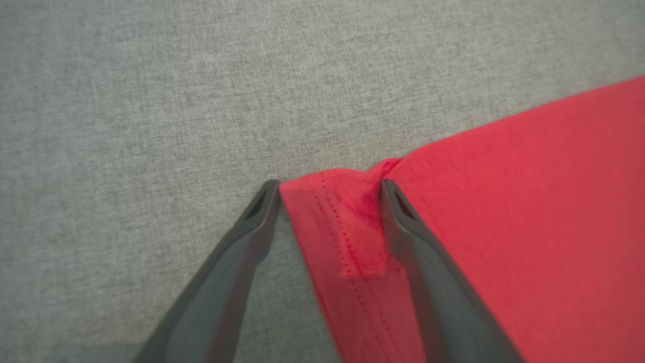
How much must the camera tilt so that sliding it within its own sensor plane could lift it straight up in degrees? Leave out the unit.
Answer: 83
